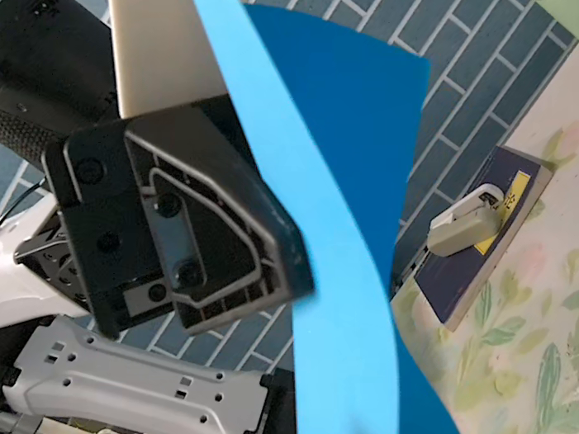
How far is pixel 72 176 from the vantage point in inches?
7.81

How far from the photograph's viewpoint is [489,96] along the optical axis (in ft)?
2.291

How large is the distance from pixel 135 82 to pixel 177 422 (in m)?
0.359

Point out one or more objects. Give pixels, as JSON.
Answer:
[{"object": "paper", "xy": [333, 158]}]

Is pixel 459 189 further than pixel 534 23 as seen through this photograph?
Yes

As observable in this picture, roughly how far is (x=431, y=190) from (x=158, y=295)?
2.006 feet

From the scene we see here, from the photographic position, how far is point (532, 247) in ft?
1.641

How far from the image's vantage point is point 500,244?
0.538m

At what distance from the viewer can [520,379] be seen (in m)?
0.441

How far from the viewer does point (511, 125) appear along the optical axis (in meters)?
0.714

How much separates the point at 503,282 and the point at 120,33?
45.1cm

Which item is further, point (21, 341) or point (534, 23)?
point (534, 23)

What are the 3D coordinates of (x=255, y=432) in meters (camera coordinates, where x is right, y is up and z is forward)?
(-0.020, -0.156, 0.468)

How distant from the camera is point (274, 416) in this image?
472 mm

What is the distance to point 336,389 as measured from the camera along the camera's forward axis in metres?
0.122

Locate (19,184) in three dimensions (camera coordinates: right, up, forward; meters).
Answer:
(-0.314, 0.042, 0.744)

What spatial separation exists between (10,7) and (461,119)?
0.590m
